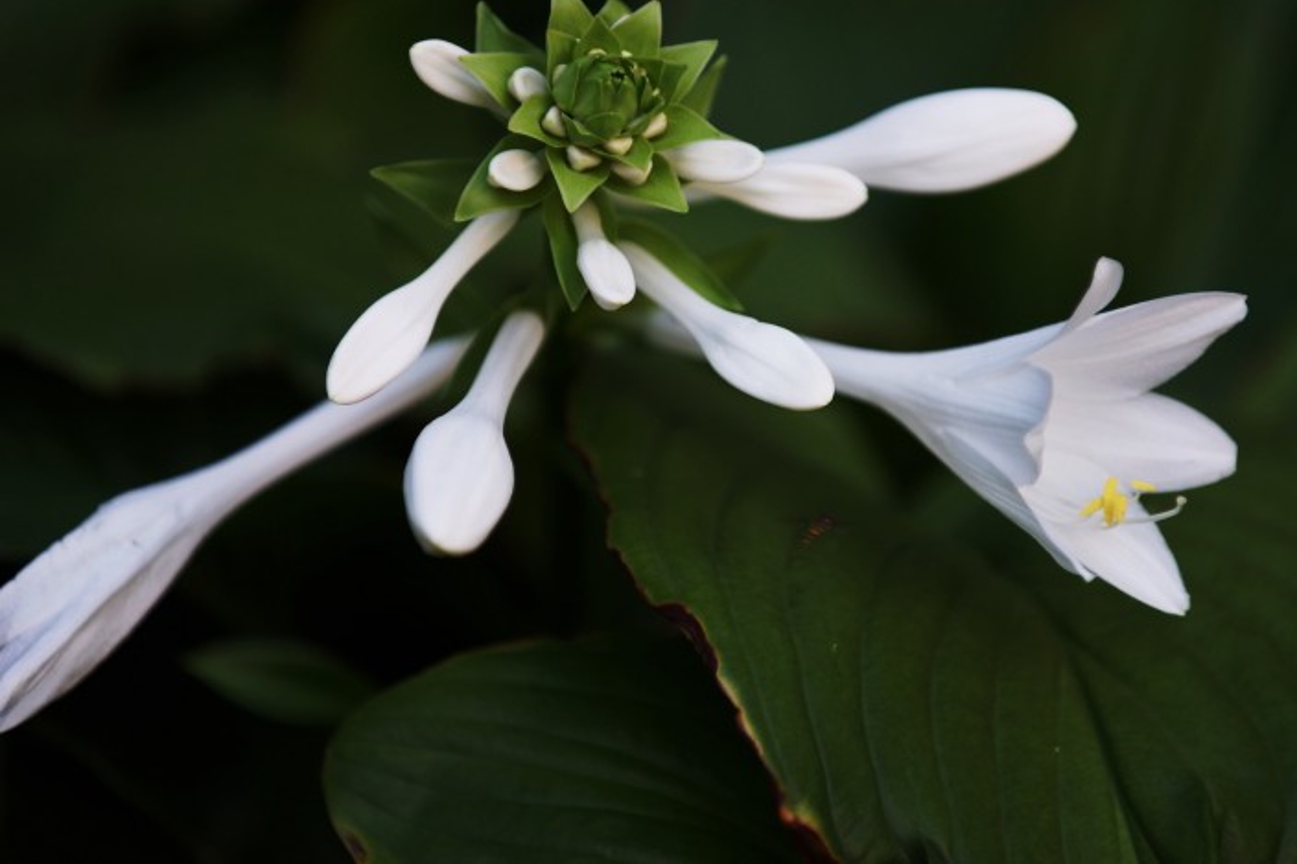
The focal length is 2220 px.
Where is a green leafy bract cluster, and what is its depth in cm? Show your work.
Pixel: (586, 126)
Opposite edges: (413, 199), (723, 59)
Span in pixels = √((723 - 413)² + (199 - 59)²) = 340 px
Physical span ≈ 6.1 cm
Distance = focal length · physical span / span in pixels = 2220 · 6.1 / 340 = 39.8 cm
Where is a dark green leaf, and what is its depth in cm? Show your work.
Pixel: (280, 678)
Opposite edges: (185, 658), (367, 697)
Span in pixels = √((367 - 185)² + (697 - 658)²) = 186 px
Physical span ≈ 3.9 cm
Distance = focal length · physical span / span in pixels = 2220 · 3.9 / 186 = 46.5 cm
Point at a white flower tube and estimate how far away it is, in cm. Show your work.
Pixel: (1067, 426)
Opposite edges: (809, 341), (1229, 470)
Span in pixels = √((1229 - 809)² + (470 - 341)²) = 439 px
Physical span ≈ 7.9 cm
Distance = focal length · physical span / span in pixels = 2220 · 7.9 / 439 = 39.9 cm
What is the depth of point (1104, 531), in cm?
39.7
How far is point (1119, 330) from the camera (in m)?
0.386
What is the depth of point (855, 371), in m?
0.415
